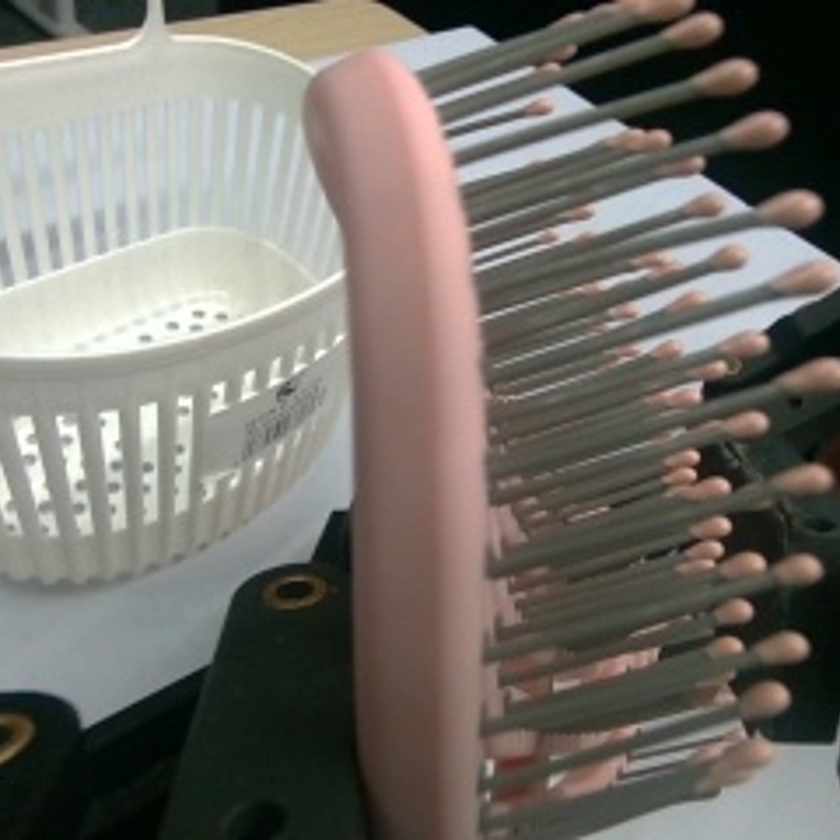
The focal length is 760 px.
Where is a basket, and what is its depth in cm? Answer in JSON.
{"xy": [54, 288], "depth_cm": 24.8}
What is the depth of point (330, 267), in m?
0.275
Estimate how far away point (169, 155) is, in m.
0.252
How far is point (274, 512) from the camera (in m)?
0.256
